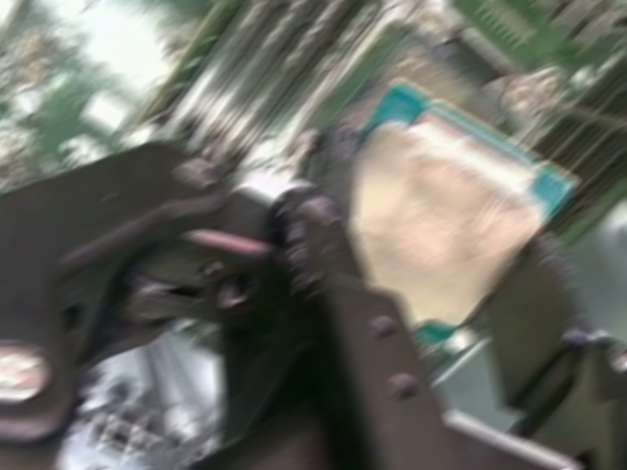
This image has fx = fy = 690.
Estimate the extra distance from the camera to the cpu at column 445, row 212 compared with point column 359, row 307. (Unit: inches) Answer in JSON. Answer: {"value_in": 2}
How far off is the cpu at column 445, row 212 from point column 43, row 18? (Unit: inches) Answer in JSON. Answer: {"value_in": 7}
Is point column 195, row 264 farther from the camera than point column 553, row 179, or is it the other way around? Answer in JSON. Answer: {"value": "point column 553, row 179"}
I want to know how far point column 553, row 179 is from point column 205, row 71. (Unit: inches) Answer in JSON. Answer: {"value_in": 6}
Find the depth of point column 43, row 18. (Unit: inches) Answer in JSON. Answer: {"value_in": 10}
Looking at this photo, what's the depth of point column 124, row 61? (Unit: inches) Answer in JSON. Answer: {"value_in": 10}
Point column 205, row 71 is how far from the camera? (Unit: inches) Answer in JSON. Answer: {"value_in": 10}
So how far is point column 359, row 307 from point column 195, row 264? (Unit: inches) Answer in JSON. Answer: {"value_in": 1}
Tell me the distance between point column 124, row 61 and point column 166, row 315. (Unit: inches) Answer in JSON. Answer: {"value_in": 7}
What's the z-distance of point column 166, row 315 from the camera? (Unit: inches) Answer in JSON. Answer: {"value_in": 4}
